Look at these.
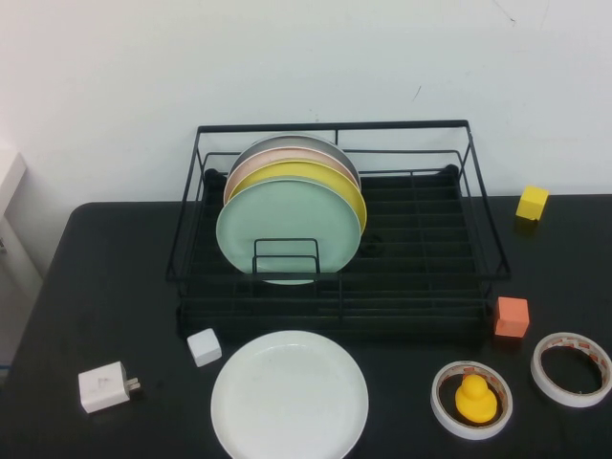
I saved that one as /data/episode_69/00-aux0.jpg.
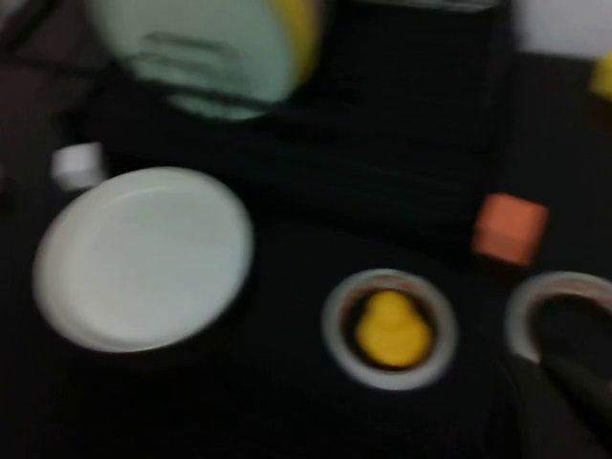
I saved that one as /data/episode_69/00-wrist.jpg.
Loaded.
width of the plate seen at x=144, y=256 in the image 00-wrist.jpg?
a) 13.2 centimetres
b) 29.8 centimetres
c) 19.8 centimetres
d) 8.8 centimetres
c) 19.8 centimetres
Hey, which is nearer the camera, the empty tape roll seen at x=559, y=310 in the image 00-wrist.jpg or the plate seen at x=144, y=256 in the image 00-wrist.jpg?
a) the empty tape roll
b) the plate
a) the empty tape roll
